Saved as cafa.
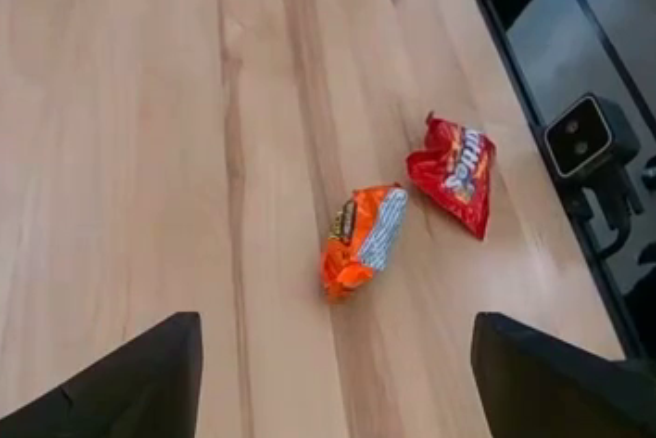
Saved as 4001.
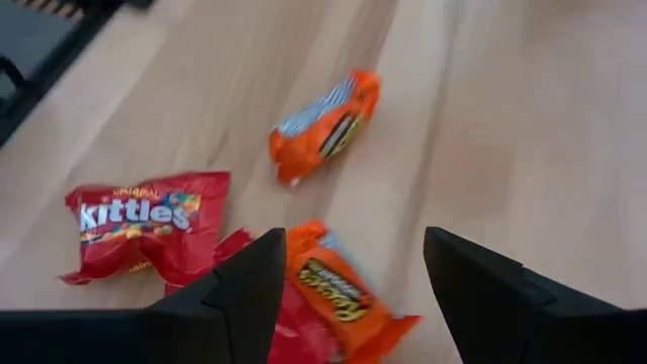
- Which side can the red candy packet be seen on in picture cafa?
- Right.
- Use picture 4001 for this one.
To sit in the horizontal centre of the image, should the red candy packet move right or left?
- Right.
